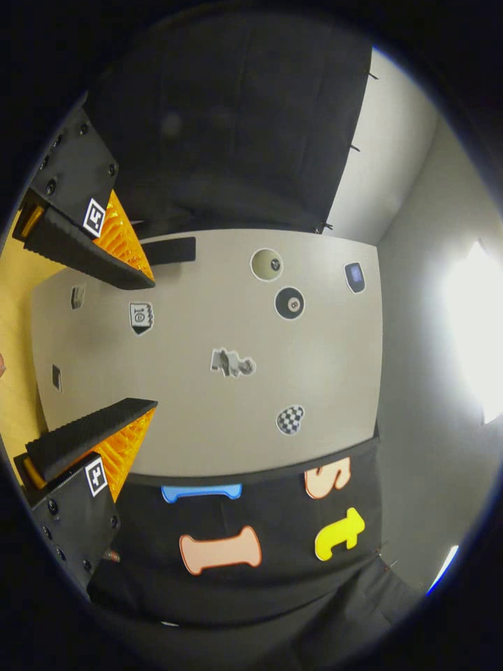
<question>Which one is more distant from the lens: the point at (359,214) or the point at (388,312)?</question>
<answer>The point at (388,312).</answer>
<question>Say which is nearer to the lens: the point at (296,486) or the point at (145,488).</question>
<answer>The point at (145,488).</answer>
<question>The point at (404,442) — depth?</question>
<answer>1349 millimeters.</answer>
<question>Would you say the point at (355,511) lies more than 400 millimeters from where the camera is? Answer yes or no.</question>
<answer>Yes.</answer>
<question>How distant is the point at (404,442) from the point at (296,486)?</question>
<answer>1583 millimeters.</answer>
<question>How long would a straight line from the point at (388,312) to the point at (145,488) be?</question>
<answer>2430 millimeters.</answer>
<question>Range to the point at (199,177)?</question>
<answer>838 millimeters.</answer>
